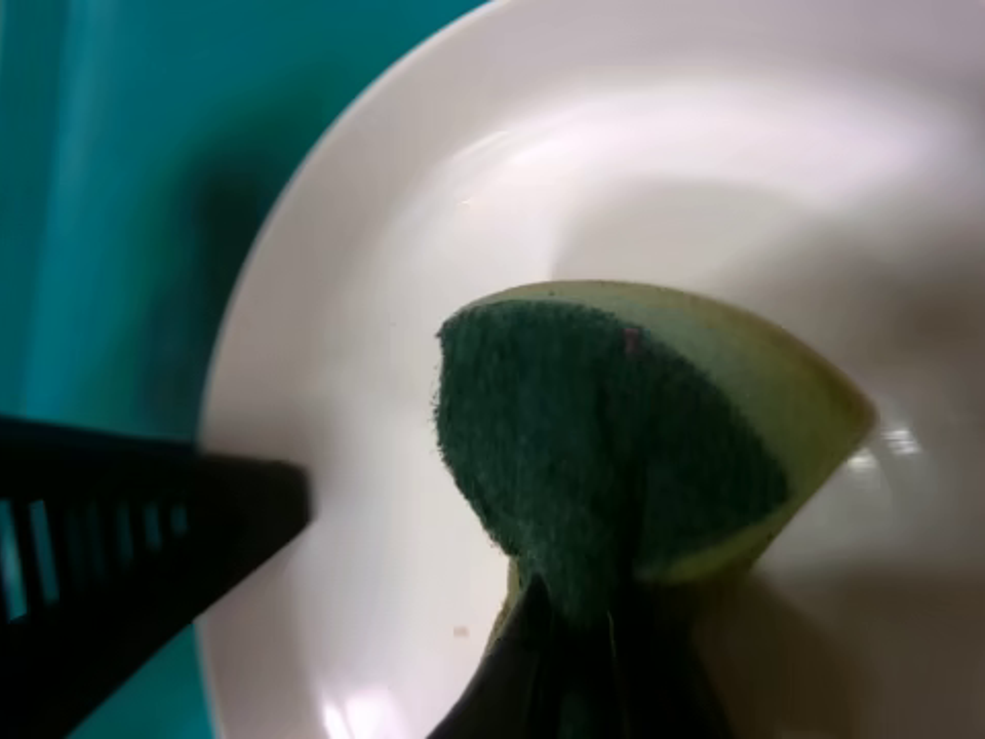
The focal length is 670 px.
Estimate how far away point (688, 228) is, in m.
0.107
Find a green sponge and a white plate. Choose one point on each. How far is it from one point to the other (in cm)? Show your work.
Green sponge: pixel (651, 423), depth: about 9.4 cm
White plate: pixel (928, 173), depth: about 8.9 cm
Difference across the image: about 5.0 cm
Depth difference = 9.4 - 8.9 = 0.5 cm
Straight-line distance = sqrt(difference across the image^2 + depth difference^2) = sqrt(5.0^2 + 0.5^2) = 5.0 cm
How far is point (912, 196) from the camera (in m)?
0.090
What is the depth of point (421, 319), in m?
0.134
